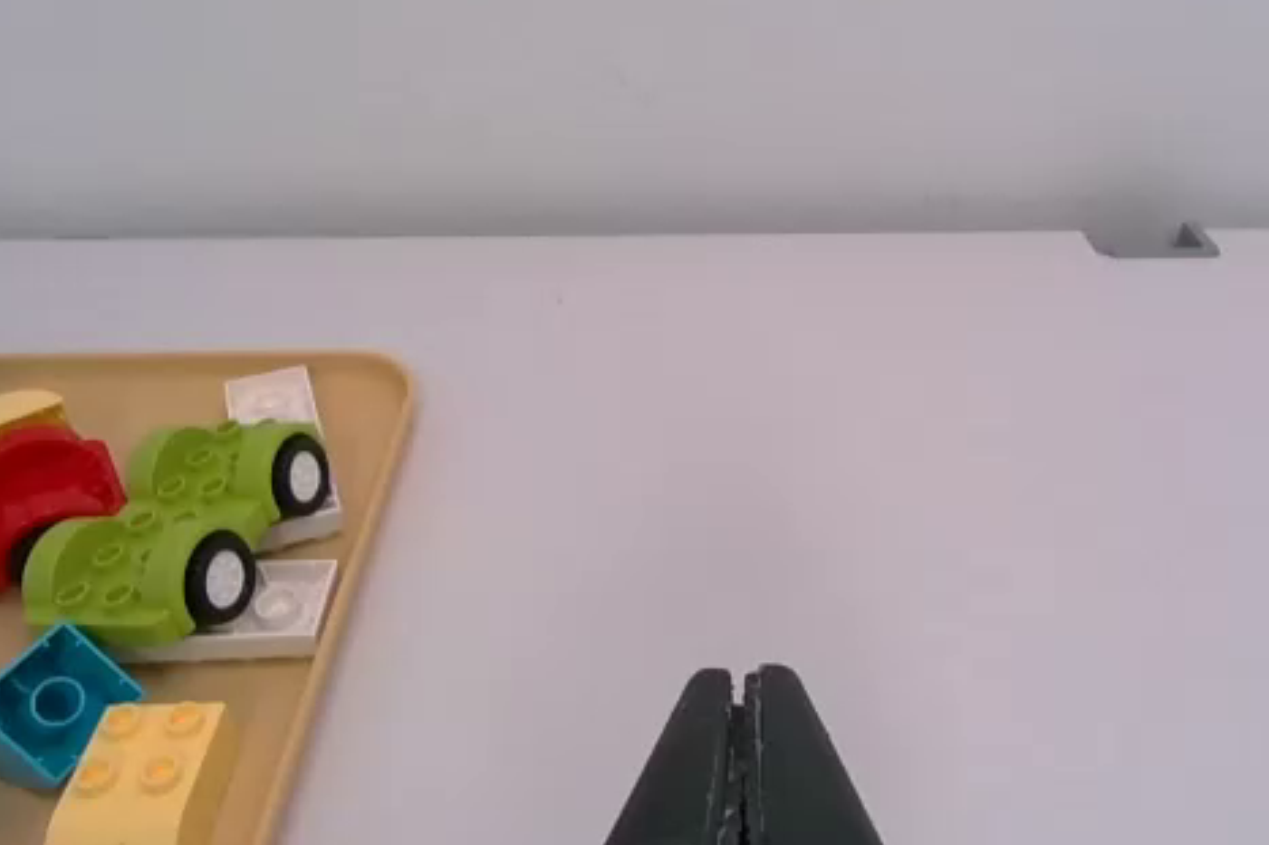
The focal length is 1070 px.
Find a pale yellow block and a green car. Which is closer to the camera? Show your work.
Pale yellow block: at (134, 811), depth ~ 26.2 cm
Green car: at (161, 544), depth ~ 30.8 cm
Depths: 26.2 < 30.8
Closer: pale yellow block
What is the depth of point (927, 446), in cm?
41.8
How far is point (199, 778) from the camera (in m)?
0.272
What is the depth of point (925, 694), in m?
0.321
